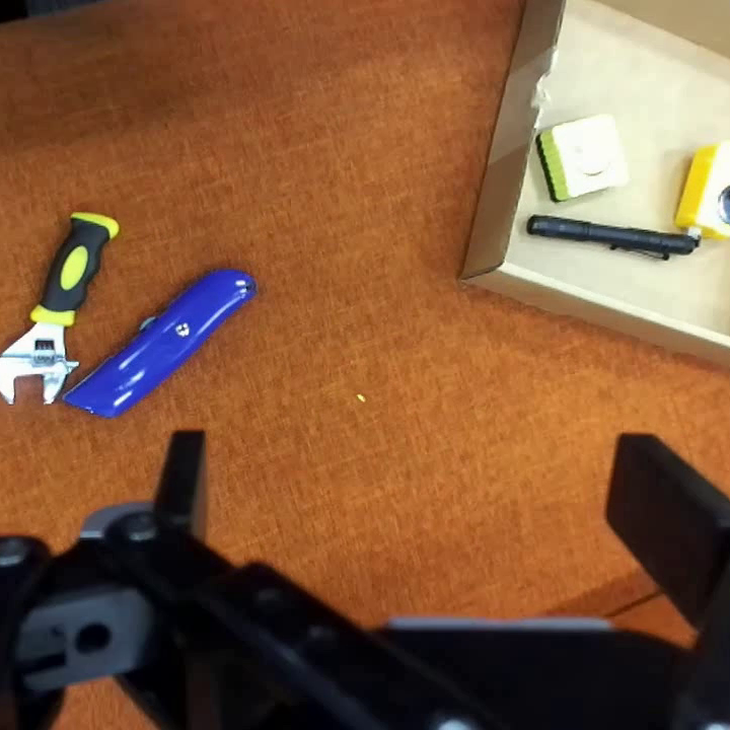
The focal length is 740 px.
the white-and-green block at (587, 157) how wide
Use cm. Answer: 5.7
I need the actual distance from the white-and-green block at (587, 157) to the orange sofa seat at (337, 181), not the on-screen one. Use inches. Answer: 7.1
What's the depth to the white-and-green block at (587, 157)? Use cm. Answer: 52.5
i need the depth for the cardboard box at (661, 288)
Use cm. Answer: 55.8
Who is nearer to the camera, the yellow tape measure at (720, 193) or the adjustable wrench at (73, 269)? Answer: adjustable wrench
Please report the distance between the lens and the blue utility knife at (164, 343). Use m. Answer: 0.454
